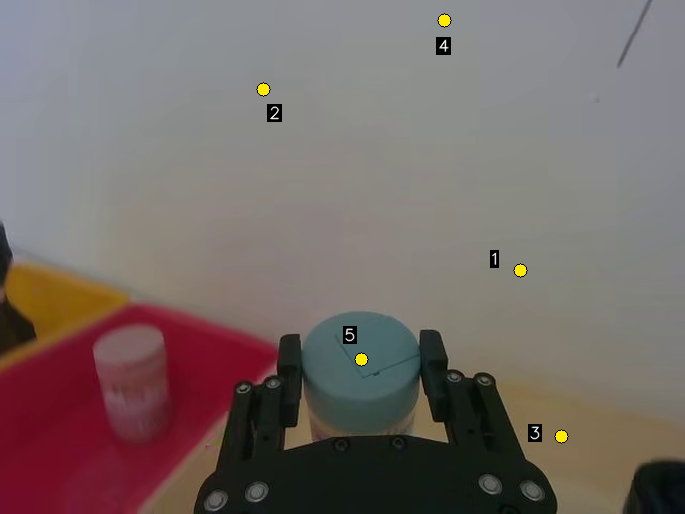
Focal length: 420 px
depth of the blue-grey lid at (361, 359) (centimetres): 16.1
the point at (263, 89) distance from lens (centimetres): 36.8
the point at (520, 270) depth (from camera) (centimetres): 33.8
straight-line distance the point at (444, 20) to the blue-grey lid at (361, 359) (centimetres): 25.4
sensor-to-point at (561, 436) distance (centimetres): 31.5
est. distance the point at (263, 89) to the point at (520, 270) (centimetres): 26.7
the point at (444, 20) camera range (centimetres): 29.5
